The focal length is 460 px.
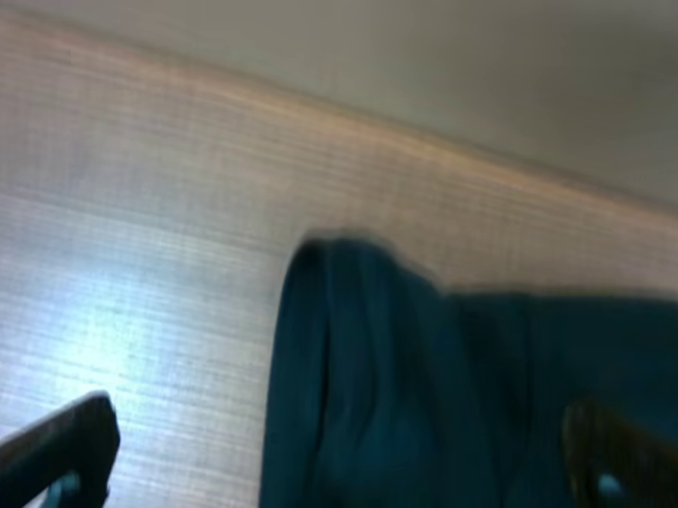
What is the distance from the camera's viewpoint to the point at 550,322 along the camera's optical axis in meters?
0.220

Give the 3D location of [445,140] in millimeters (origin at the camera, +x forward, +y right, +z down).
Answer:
(243, 57, -60)

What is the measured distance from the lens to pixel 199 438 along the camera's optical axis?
0.627 feet

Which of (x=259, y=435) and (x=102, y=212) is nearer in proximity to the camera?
(x=259, y=435)

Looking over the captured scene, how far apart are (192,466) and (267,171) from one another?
13.8 cm

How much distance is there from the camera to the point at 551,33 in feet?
0.534

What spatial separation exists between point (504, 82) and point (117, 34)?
0.193 meters

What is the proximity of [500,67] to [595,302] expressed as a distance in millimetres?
124

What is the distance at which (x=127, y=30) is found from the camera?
0.756 feet

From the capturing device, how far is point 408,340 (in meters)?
0.210

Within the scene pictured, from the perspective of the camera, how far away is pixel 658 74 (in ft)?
0.545

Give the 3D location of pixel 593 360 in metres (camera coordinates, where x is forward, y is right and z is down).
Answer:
(0.216, 0.122, 0.051)

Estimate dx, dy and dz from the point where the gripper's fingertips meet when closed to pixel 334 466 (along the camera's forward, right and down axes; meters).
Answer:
(0.097, -0.002, 0.055)

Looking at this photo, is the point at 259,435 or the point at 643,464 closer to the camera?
the point at 643,464

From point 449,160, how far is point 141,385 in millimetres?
183

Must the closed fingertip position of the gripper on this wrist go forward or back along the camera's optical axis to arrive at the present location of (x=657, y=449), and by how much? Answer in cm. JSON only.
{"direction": "back", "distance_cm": 2.7}

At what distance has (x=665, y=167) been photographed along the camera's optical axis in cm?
21.5

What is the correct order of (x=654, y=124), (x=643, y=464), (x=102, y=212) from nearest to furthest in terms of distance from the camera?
(x=643, y=464) < (x=654, y=124) < (x=102, y=212)

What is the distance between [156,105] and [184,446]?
6.53 inches

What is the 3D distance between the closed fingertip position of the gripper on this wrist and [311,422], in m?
0.109

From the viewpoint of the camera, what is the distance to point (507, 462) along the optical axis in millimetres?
199

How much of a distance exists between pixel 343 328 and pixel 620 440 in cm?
14.2

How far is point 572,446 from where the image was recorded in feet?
0.295

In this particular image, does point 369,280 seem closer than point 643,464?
No

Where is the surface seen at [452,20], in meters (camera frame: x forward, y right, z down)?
(0.169, 0.042, -0.087)

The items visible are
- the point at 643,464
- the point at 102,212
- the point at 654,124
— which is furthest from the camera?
the point at 102,212

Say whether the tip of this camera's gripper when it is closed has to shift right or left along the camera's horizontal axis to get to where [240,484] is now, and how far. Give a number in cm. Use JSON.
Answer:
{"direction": "left", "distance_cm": 4.0}
